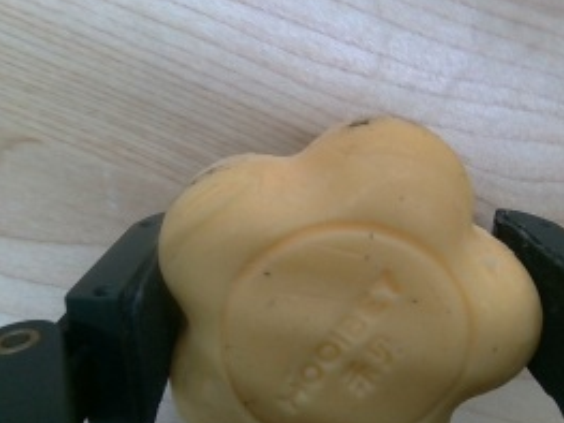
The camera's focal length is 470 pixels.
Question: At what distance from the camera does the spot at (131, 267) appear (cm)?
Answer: 7.4 cm

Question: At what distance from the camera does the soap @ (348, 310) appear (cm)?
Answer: 6.3 cm

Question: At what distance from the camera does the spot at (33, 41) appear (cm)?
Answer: 10.9 cm

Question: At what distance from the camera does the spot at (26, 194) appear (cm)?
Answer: 11.5 cm

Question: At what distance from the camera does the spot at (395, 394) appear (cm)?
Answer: 6.4 cm

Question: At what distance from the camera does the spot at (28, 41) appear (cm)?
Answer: 11.0 cm

